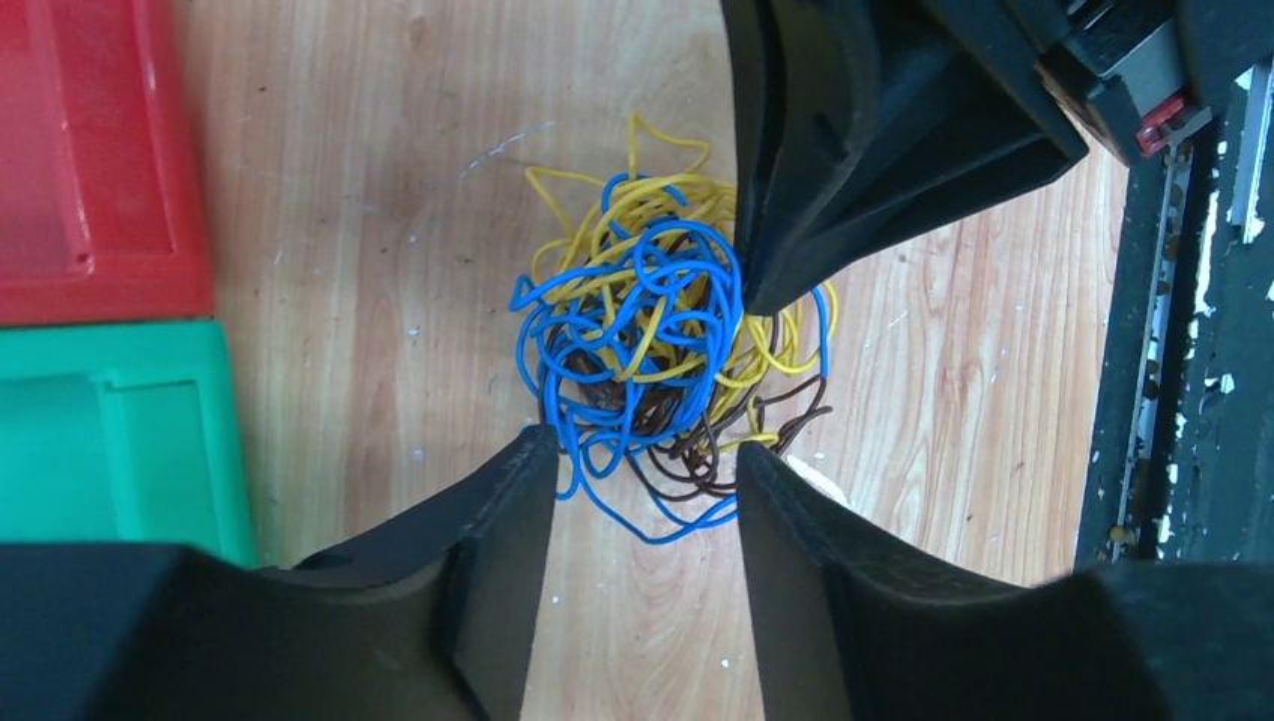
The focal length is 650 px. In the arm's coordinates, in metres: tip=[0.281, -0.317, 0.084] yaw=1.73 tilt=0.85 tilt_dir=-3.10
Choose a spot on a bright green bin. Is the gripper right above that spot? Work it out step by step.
Bright green bin: pixel (120, 457)
Going straight down, the gripper lands at: (632, 430)
Error right in the image ~ -0.124 m
Error up in the image ~ -0.005 m
Image right, in the arm's axes = (cos(yaw), sin(yaw)) = (cos(1.73), sin(1.73)) = (-0.159, 0.987)
Image up, in the arm's axes = (-sin(yaw), cos(yaw)) = (-0.987, -0.159)
Move = error right * image right + error up * image up = -0.124 * (-0.159, 0.987) + (-0.005) * (-0.987, -0.159) = (0.025, -0.122) m
Target = tip + move = (0.281, -0.317) + (0.025, -0.122) = (0.306, -0.439) m
Distance to move = sqrt(0.025**2 + (-0.122)**2) = 0.125 m
Lined up (within 0.02 m)? 0.125 >= 0.02, so no
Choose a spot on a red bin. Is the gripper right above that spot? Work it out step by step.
Red bin: pixel (104, 233)
Going straight down, the gripper lands at: (632, 430)
Error right in the image ~ -0.127 m
Error up in the image ~ 0.048 m
Image right, in the arm's axes = (cos(yaw), sin(yaw)) = (cos(1.73), sin(1.73)) = (-0.159, 0.987)
Image up, in the arm's axes = (-sin(yaw), cos(yaw)) = (-0.987, -0.159)
Move = error right * image right + error up * image up = -0.127 * (-0.159, 0.987) + 0.048 * (-0.987, -0.159) = (-0.027, -0.133) m
Target = tip + move = (0.281, -0.317) + (-0.027, -0.133) = (0.254, -0.450) m
Distance to move = sqrt((-0.027)**2 + (-0.133)**2) = 0.136 m
Lined up (within 0.02 m)? 0.136 >= 0.02, so no
